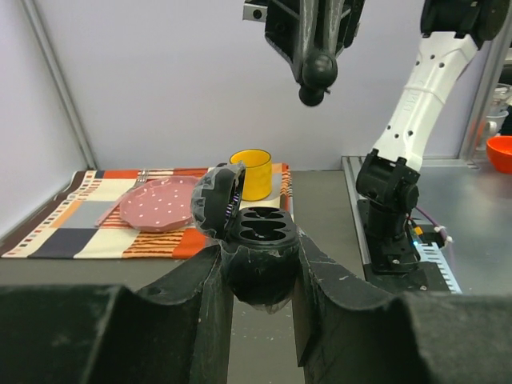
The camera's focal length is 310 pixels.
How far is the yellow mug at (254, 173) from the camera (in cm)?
69.2
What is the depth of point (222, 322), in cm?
9.2
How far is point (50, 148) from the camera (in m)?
0.801
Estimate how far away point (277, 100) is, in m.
0.777
